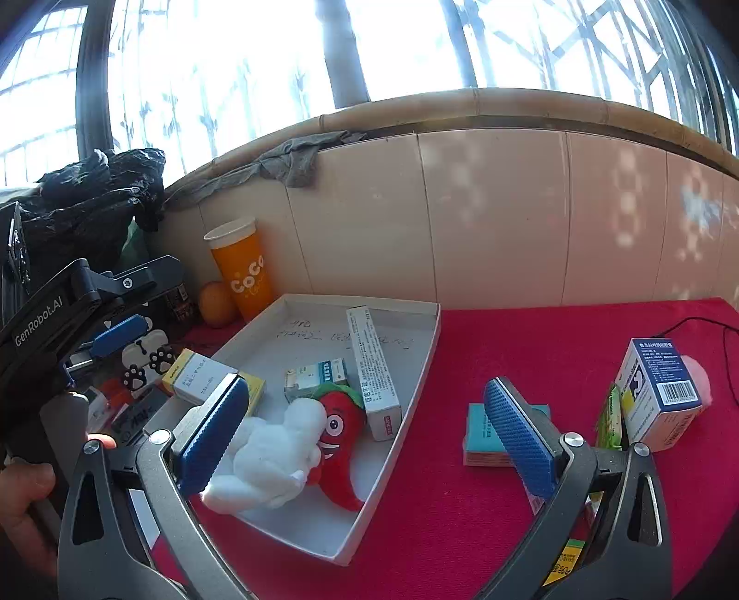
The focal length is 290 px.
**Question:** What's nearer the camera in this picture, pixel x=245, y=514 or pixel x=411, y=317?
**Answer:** pixel x=245, y=514

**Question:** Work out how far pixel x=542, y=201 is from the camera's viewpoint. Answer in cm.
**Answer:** 30.0

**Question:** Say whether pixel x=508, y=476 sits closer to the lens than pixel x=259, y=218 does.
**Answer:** Yep

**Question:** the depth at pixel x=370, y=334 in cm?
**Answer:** 31.3

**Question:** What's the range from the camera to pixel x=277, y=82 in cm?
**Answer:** 47.4

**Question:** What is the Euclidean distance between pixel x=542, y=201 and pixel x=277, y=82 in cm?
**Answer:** 58.3

